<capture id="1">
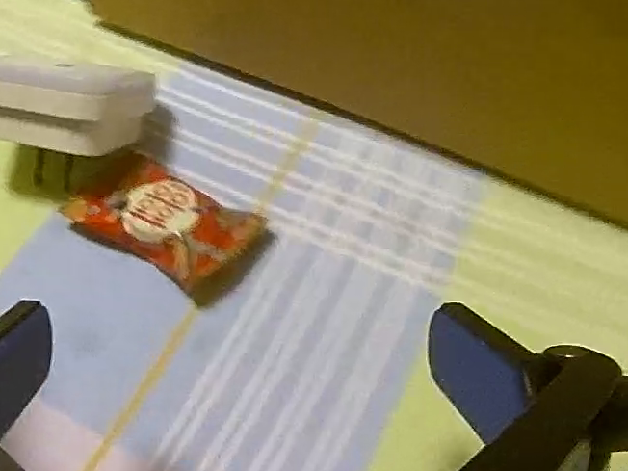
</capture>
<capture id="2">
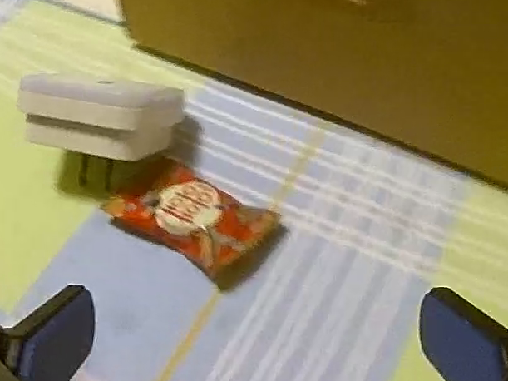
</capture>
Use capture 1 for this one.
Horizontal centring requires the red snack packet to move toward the right.
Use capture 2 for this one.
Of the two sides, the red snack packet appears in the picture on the left.
